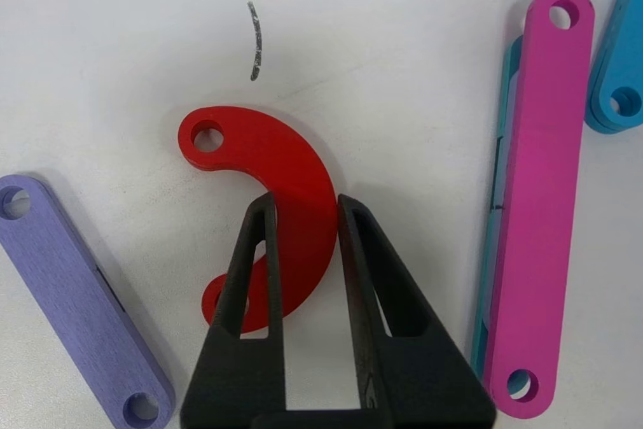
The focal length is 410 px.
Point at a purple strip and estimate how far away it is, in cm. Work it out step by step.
Pixel: (75, 306)
Edges: (50, 323), (110, 287)
Size in pixels = sqrt((110 - 50)**2 + (323 - 287)**2) = 70 px
Real size ~ 2.0 cm
Distance = focal length * real size / size in pixels = 410 * 2.0 / 70 = 11.7 cm
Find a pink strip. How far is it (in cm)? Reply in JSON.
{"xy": [539, 210], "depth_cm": 12.2}
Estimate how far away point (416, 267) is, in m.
0.132
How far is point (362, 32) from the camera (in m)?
0.138
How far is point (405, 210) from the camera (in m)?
0.134
